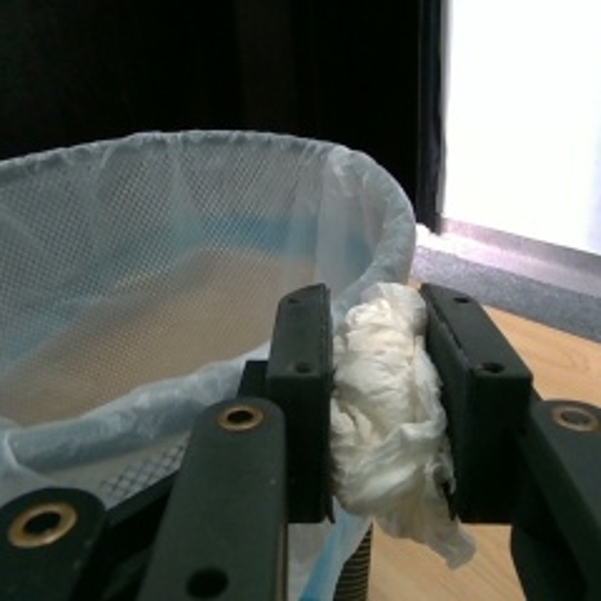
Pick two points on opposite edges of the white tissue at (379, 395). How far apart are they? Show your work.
Physical span ≈ 4.3 cm
Opposite edges: (360, 303), (408, 536)
Apparent span = √((408 - 360)² + (536 - 303)²) = 238 px
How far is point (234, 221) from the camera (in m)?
0.320
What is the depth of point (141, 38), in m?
1.272
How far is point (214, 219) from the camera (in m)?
0.322
